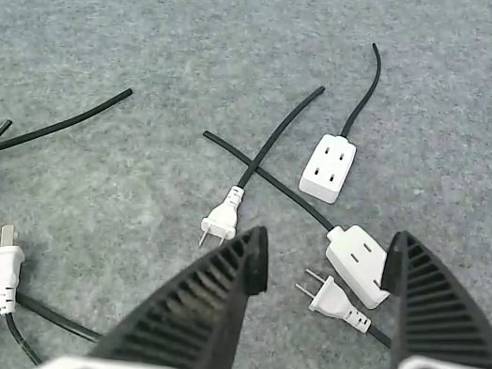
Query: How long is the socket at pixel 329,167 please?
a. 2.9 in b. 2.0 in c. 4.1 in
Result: b.
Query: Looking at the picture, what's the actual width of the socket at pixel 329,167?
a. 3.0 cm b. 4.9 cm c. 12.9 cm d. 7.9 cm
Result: a.
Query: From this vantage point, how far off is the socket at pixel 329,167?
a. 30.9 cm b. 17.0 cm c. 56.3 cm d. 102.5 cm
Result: a.
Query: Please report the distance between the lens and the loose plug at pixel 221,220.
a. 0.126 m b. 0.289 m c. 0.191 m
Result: b.
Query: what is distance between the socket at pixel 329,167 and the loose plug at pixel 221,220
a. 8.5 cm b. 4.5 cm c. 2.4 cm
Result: a.
